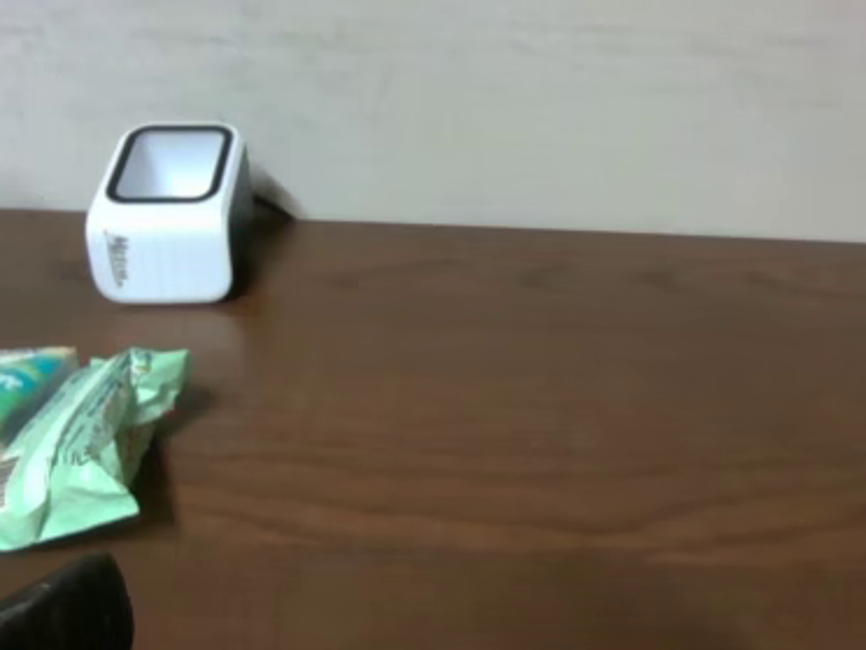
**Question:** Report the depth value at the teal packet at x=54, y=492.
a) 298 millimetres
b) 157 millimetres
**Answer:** a)

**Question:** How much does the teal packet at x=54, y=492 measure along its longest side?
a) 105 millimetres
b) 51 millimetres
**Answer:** a)

